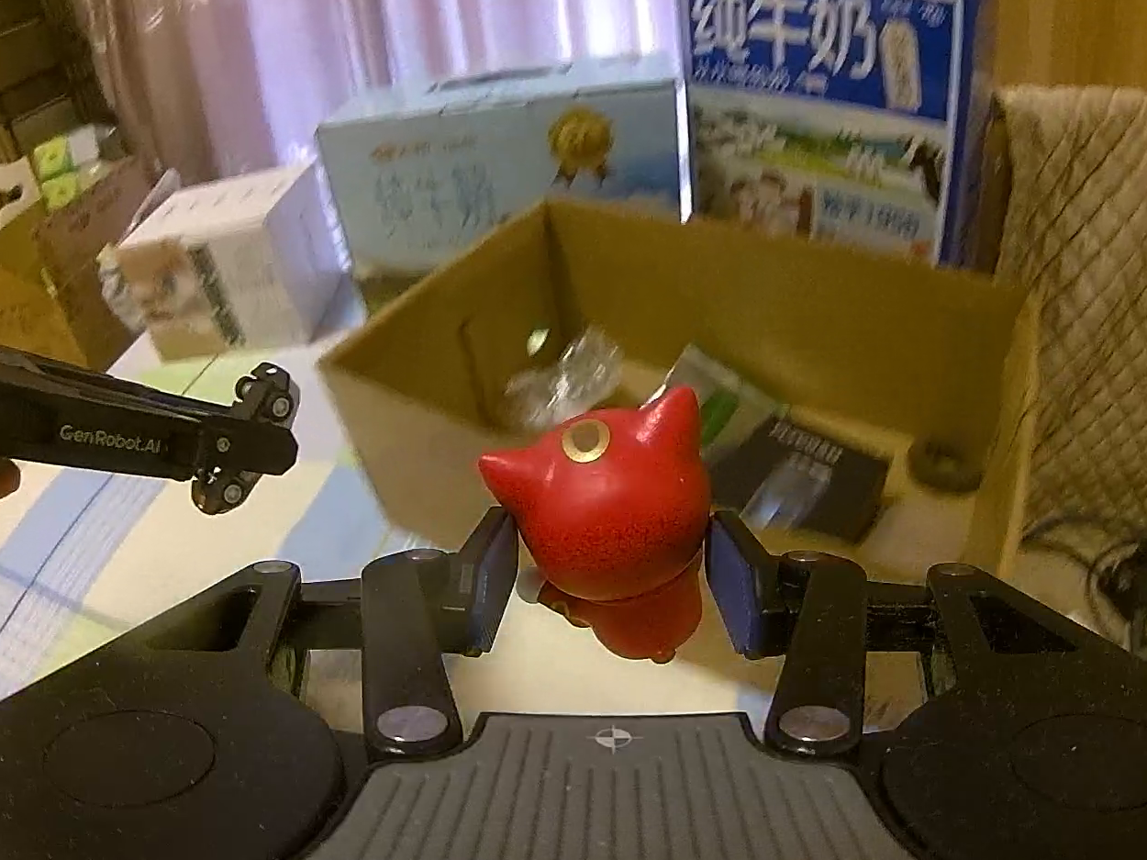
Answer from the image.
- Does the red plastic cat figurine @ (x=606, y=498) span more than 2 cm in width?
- Yes.
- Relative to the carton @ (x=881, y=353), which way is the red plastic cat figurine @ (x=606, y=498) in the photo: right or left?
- Left.
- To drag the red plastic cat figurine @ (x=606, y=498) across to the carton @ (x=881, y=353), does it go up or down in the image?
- Up.
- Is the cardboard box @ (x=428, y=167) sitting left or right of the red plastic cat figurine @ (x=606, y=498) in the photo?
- Left.
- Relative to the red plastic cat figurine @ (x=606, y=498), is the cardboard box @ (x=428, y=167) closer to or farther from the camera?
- Farther.
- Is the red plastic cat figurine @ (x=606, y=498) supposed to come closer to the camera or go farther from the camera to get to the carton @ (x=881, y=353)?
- Farther.
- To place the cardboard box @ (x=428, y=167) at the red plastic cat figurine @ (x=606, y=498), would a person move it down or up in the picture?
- Down.
